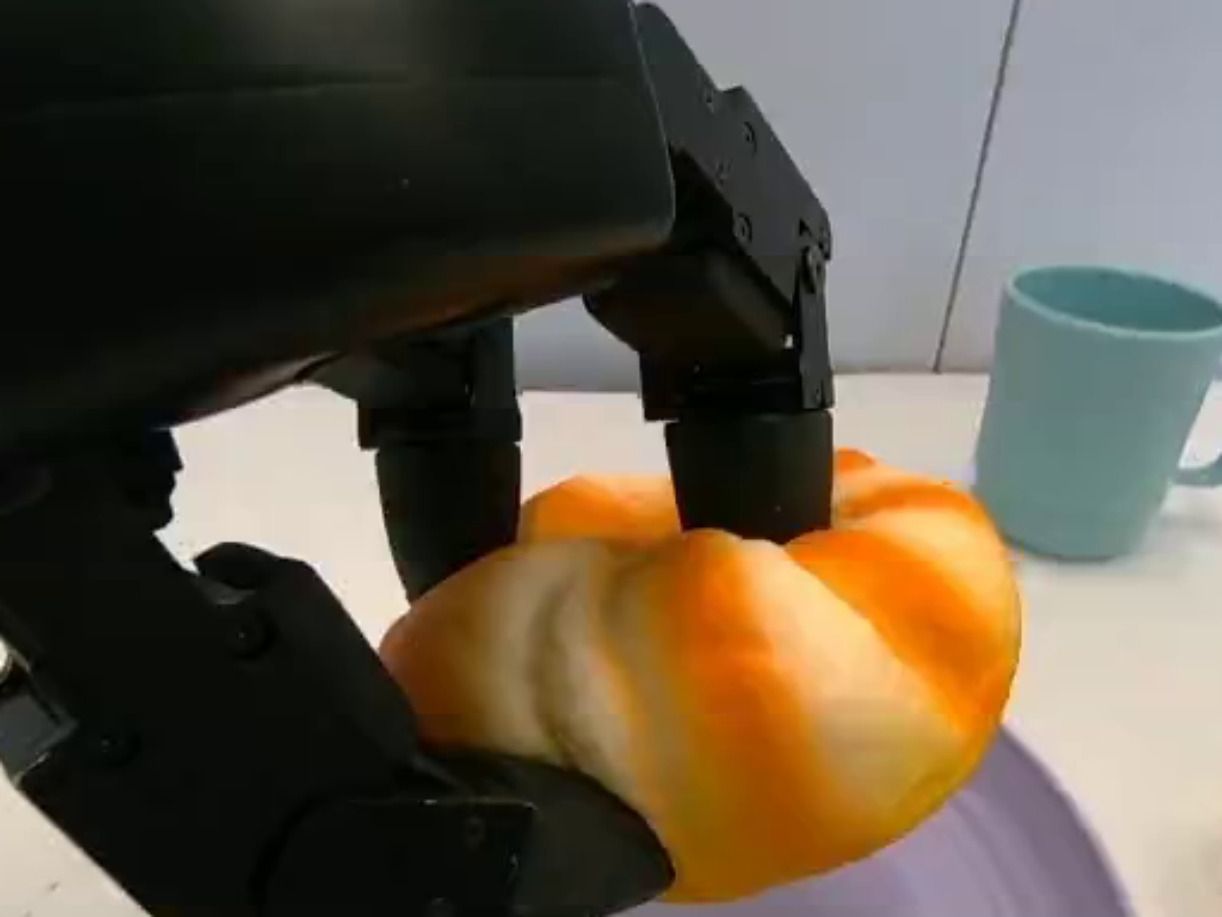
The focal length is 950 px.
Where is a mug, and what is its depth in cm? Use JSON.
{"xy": [1108, 354], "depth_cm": 31.8}
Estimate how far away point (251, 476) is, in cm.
39.8
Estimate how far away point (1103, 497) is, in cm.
35.1
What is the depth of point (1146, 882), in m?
0.246
